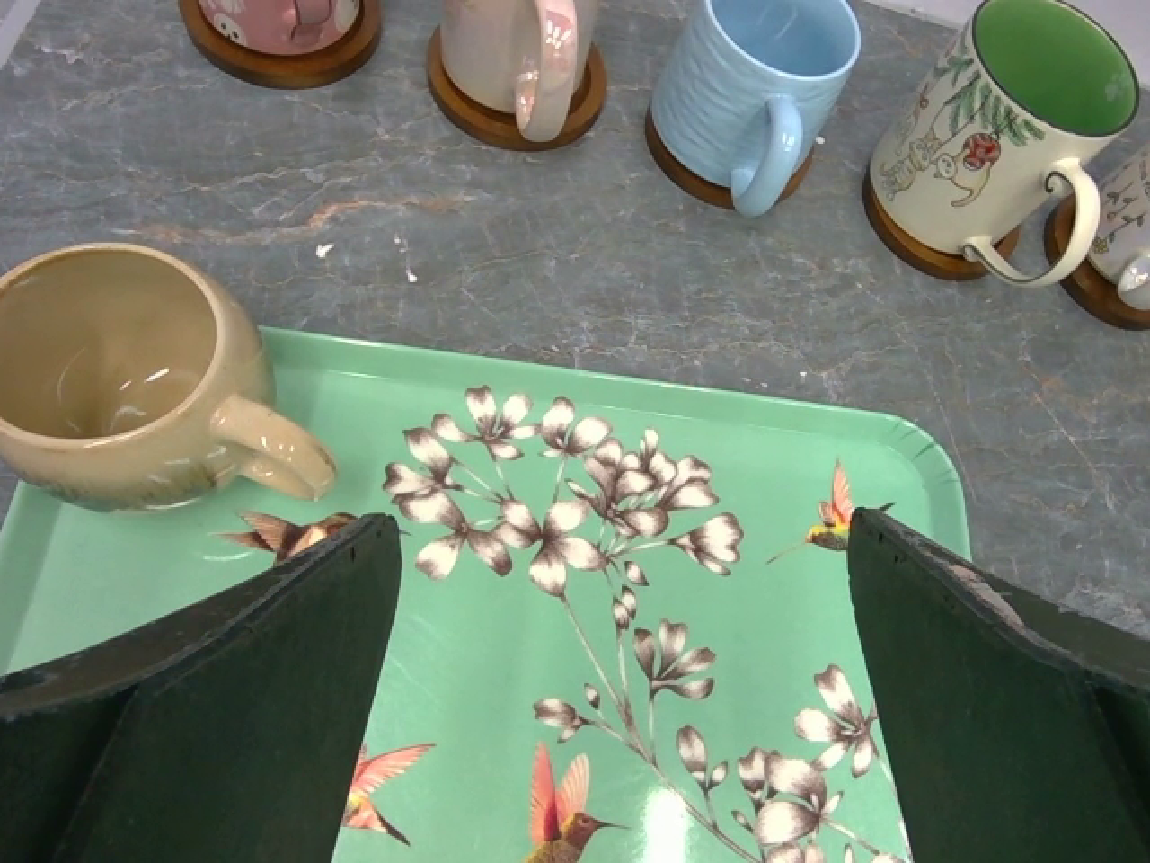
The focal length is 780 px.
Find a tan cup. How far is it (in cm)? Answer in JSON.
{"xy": [108, 378], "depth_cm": 33.9}
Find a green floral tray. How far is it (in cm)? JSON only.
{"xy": [665, 540], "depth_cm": 38.9}
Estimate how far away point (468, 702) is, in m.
0.342
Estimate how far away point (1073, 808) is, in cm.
7.4
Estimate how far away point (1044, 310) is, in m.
0.509
